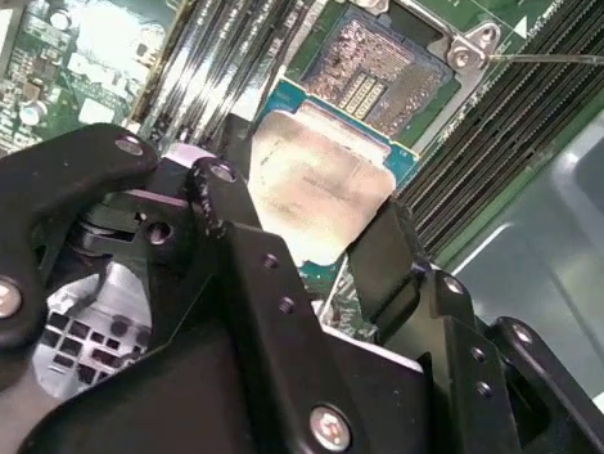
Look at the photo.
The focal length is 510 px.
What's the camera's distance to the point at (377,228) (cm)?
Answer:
15.3
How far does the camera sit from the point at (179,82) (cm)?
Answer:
21.0
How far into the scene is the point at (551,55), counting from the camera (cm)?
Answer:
20.3
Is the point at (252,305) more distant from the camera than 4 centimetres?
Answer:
Yes
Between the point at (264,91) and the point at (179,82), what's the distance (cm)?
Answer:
3.6
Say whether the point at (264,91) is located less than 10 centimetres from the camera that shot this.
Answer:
No
